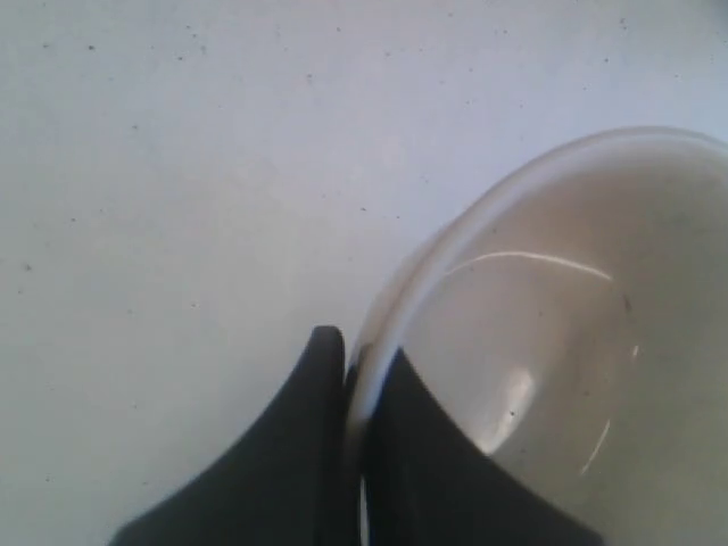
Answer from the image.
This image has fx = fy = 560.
How far back from the lens is the spot at [158, 137] (cm)? Reply in plain English. -> The camera is separated from the spot at [158, 137] by 16.3 cm.
Depth to the spot at [245, 242], please. [cm] Reply in plain English. -> In this image, the depth of the spot at [245, 242] is roughly 17.3 cm.
What's the camera's distance to the spot at [294, 88] (cm)? Reply in plain English. -> In this image, the depth of the spot at [294, 88] is roughly 17.4 cm.
The spot at [561, 484]: less than 30 cm from camera? (Y/N) -> Y
From this vantage point, how far off is the bowl located at [546, 342] (cm)? Reply in plain English. -> The range from the camera to the bowl located at [546, 342] is 16.9 cm.
